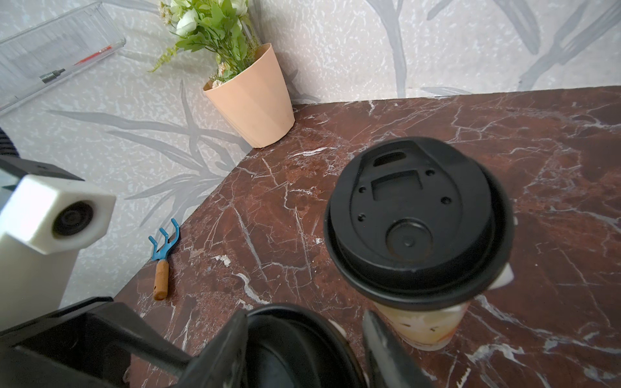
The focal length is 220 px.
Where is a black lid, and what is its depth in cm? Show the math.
Pixel: (419, 222)
Edge pixels: (372, 299), (463, 155)
Span in the image = √((463 − 372)² + (299 − 155)²) = 170 px
Real span ≈ 7.6 cm
Distance from the camera = focal length × real span / span in the image = 220 × 7.6 / 170 = 9.8 cm
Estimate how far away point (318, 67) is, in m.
0.588
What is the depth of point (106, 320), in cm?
12.6
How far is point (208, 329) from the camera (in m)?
0.328
